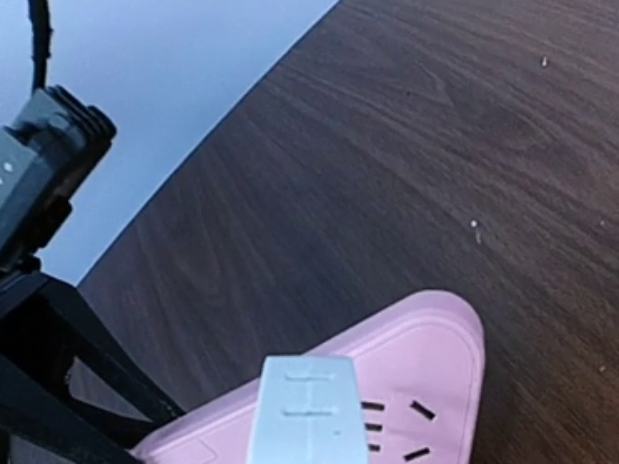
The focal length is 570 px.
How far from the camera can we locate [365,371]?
160 millimetres

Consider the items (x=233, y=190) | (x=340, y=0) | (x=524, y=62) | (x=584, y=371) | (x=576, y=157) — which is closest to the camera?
(x=584, y=371)

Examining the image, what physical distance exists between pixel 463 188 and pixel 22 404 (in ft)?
0.758

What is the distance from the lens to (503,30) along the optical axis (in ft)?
1.083

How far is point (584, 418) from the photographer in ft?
0.635

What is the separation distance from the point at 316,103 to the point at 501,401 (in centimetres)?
26.3

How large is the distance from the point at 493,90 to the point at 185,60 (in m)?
0.280

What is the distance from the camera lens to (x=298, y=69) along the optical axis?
45.3 cm

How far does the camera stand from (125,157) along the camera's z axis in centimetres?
49.6

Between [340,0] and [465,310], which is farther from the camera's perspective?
[340,0]

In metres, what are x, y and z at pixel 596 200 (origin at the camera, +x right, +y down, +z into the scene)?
(0.132, -0.016, 0.238)

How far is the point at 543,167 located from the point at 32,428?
24.9 cm

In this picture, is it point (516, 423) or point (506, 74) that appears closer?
point (516, 423)

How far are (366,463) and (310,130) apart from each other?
0.338 meters

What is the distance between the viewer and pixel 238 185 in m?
0.417

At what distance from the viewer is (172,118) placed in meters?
0.495

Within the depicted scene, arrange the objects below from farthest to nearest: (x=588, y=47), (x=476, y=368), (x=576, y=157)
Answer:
(x=588, y=47) → (x=576, y=157) → (x=476, y=368)

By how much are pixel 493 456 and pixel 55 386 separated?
0.177 m

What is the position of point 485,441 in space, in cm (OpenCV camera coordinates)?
(7.3, 8.5, 21.4)

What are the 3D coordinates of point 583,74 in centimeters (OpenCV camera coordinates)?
(14.9, -8.8, 27.6)

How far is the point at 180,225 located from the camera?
440 mm

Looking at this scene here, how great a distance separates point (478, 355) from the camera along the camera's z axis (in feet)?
0.487

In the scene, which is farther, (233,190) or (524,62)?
(233,190)
